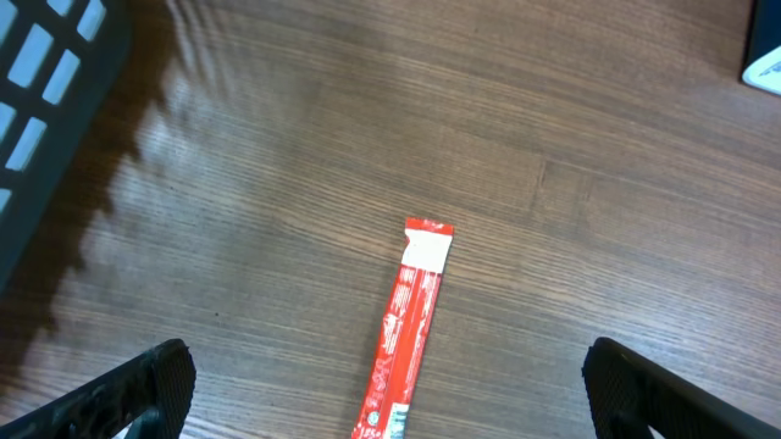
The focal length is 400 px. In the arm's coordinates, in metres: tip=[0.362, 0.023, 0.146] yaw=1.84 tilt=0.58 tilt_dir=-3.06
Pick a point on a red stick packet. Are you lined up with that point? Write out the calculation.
Red stick packet: pixel (381, 421)
Spot straight below the gripper: (359, 300)
Offset right in the picture ≈ 0.015 m
Offset up in the picture ≈ -0.071 m
Picture right, in the arm's axes = (cos(yaw), sin(yaw)) = (cos(1.84), sin(1.84)) = (-0.266, 0.964)
Picture up, in the arm's axes = (-sin(yaw), cos(yaw)) = (-0.964, -0.266)
Move = offset right · picture right + offset up · picture up = 0.015 · (-0.266, 0.964) + (-0.071) · (-0.964, -0.266) = (0.064, 0.033) m
Goal = tip + move = (0.362, 0.023) + (0.064, 0.033) = (0.426, 0.056) m
Length of the move = √(0.064² + 0.033²) = 0.072 m
Lined up (within 0.02 m)? 0.072 ≥ 0.02, so no
